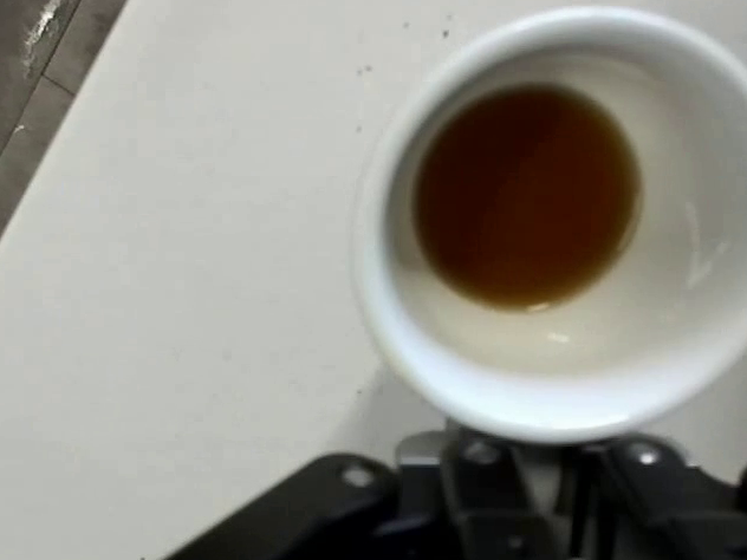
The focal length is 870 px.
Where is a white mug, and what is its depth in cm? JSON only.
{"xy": [558, 373], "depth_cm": 14.8}
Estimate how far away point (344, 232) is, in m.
0.22
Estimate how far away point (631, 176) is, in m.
0.16
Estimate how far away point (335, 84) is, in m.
0.21
